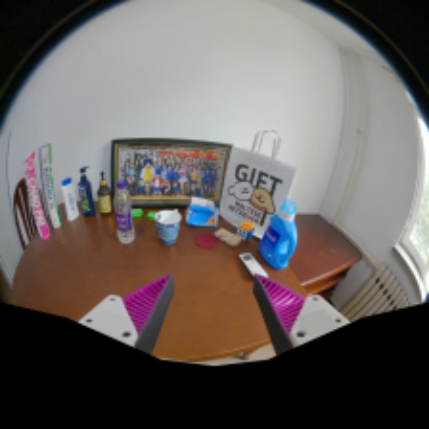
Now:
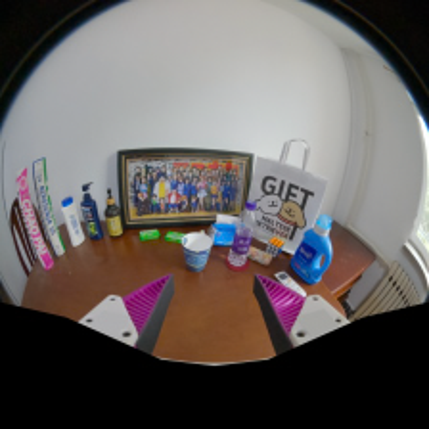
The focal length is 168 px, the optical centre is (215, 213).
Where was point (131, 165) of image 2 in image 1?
[122, 152]
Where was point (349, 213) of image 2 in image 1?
[337, 210]
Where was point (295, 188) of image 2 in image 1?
[265, 176]
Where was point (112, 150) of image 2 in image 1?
[106, 139]
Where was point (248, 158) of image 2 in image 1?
[227, 148]
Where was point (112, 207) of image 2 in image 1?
[103, 188]
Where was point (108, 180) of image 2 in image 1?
[102, 164]
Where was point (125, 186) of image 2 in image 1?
[116, 170]
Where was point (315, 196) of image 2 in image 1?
[283, 183]
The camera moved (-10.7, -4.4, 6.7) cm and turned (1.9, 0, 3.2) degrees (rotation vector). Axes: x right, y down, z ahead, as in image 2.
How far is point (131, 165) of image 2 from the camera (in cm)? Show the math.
In image 1: (122, 152)
Lens distortion: too large to triangulate
Depth by eye ≈ 61.1 cm
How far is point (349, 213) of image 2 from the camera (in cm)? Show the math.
In image 1: (337, 210)
Lens distortion: too large to triangulate
Depth by eye ≈ 105.2 cm
